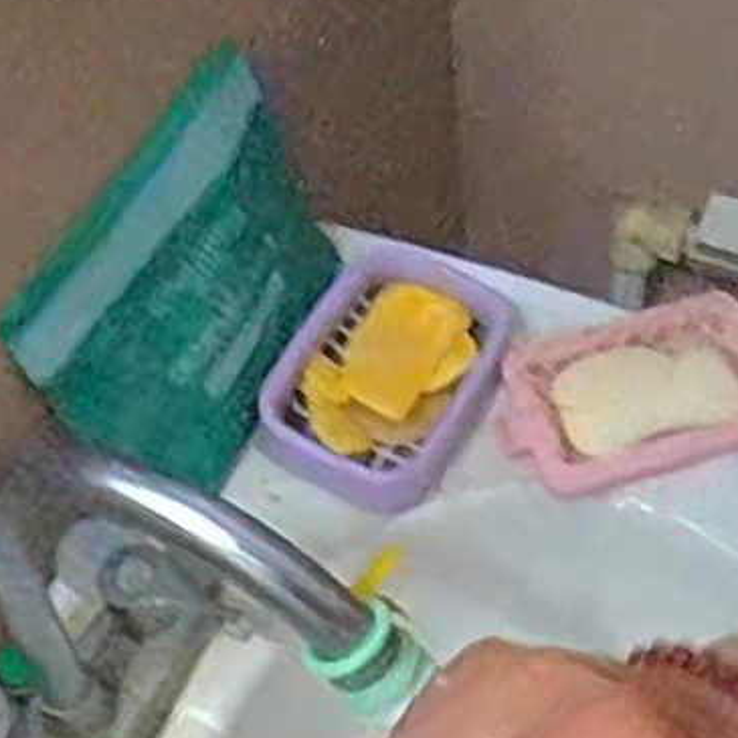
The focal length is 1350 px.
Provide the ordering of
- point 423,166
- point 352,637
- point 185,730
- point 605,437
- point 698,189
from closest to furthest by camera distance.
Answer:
point 352,637
point 185,730
point 605,437
point 698,189
point 423,166

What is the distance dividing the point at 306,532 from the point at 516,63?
1.244 feet

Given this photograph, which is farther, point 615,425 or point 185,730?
point 615,425

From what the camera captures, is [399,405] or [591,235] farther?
[591,235]

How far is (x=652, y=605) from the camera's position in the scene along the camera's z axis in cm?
64.7

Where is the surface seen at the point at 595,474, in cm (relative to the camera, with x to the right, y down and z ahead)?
(10.9, 5.1, 64.1)

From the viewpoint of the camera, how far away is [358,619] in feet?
1.218

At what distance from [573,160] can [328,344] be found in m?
0.306

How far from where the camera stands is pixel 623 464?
2.102ft

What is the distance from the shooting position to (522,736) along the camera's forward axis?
0.722 ft

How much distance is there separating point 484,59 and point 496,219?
0.128 meters

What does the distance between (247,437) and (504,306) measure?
0.145 metres

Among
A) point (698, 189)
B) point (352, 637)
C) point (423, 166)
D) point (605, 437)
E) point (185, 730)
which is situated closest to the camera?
point (352, 637)

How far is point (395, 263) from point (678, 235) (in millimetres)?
286

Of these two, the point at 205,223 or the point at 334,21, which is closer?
the point at 205,223

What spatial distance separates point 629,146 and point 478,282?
22.9cm

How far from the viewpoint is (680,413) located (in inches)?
25.54

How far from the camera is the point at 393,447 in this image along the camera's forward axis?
25.17 inches

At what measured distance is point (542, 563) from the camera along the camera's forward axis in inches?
25.53

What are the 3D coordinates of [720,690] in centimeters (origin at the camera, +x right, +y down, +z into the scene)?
(7.2, 6.6, 27.1)

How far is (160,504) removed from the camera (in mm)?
364

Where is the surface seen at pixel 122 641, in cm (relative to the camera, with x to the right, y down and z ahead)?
(-10.2, 11.3, 57.1)

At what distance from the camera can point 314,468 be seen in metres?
0.631
